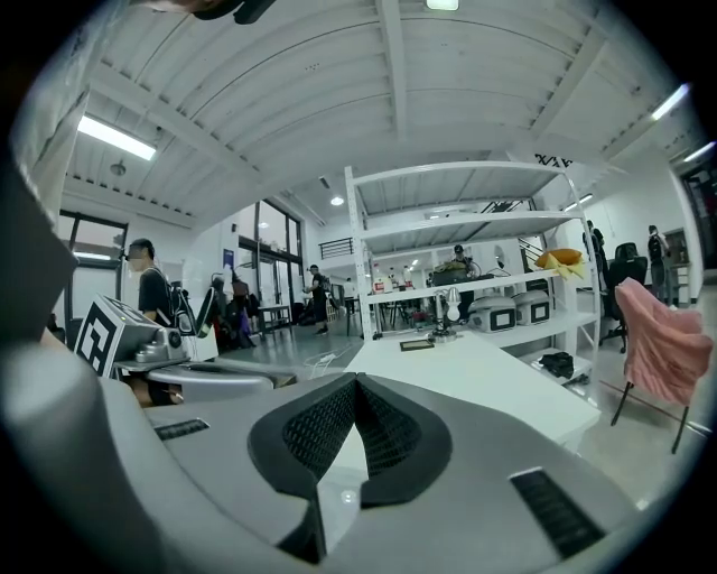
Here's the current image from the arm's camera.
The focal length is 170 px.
What distance separates the spot at <403, 148> from the camera in meters? Number only. -> 1.7
which is nearer, the table located at <493, 380> or the spot at <466, 275> -> table located at <493, 380>
In this picture, how far from the camera is the spot at <318, 206> in meters? Number only. -> 5.7
the spot at <298, 360> further than 4 m from cam -> No
Need depth of the spot at <214, 240> from the camera. Answer in meters. Number only. -> 2.8
What's the depth to the spot at <362, 193> in meters? Number only. -> 1.2
Looking at this photo, what's the depth of the spot at <340, 178> in meters? Number only. -> 4.3
